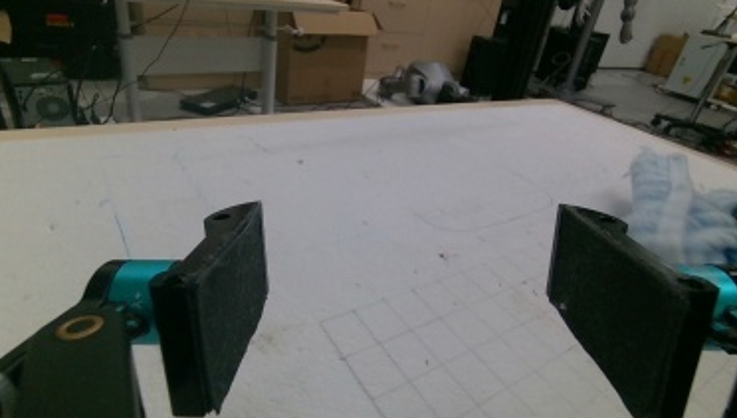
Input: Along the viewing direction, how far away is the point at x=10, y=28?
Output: The camera is 204.8 cm from the point at x=10, y=28.
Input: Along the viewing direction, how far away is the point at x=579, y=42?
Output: The camera is 330.4 cm from the point at x=579, y=42.
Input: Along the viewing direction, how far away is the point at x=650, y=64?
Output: The camera is 428.0 cm from the point at x=650, y=64.
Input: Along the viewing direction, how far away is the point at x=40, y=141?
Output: The camera is 33.2 cm from the point at x=40, y=141.
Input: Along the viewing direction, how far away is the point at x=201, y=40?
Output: The camera is 177.0 cm from the point at x=201, y=40.
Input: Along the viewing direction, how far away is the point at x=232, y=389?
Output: The camera is 17.4 cm from the point at x=232, y=389.
